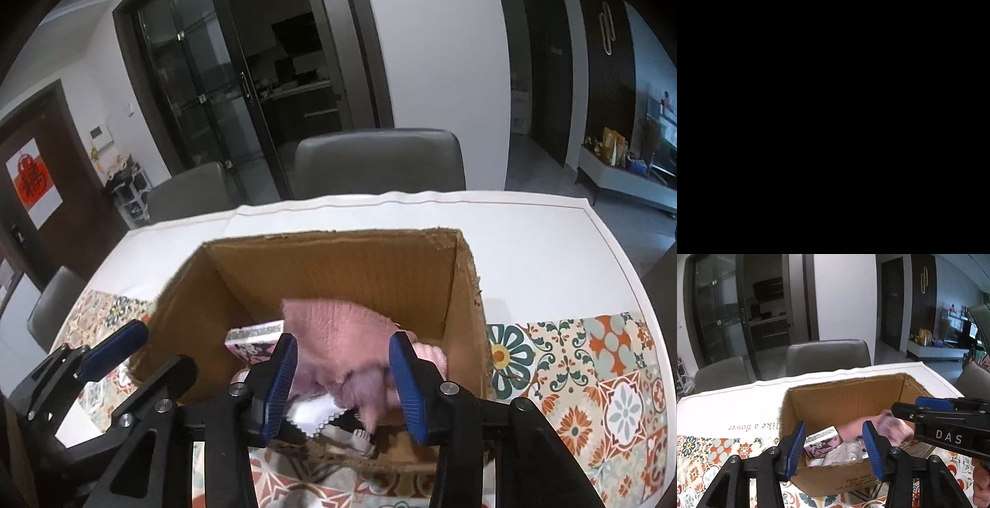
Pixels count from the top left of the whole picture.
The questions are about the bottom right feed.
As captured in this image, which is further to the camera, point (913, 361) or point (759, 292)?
point (759, 292)

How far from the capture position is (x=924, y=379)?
49.6cm

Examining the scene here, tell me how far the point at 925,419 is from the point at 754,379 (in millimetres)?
1750

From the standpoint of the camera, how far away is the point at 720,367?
515mm

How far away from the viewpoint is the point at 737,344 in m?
1.244

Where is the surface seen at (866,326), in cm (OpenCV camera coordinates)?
(32.7, -54.1, 129.0)

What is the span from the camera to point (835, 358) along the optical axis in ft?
1.935

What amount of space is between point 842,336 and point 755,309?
108.61 inches

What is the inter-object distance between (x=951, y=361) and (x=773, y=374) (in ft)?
11.396

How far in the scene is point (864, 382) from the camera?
24.3 cm

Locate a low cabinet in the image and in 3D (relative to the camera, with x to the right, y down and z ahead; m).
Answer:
[938, 349], at (1.873, -0.592, 1.940)

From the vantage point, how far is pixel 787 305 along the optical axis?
4.220 feet

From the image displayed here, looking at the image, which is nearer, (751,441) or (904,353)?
(751,441)

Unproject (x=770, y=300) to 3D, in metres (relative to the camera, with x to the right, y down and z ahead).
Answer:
(-1.474, -1.911, 2.658)

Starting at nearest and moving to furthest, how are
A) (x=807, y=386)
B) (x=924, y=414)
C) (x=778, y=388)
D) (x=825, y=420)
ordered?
(x=924, y=414)
(x=807, y=386)
(x=825, y=420)
(x=778, y=388)

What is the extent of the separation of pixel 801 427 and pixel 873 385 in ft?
0.581

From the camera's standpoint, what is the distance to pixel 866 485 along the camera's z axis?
17.7 cm

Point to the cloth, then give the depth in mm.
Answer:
(752, 426), 333 mm

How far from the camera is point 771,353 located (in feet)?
9.230
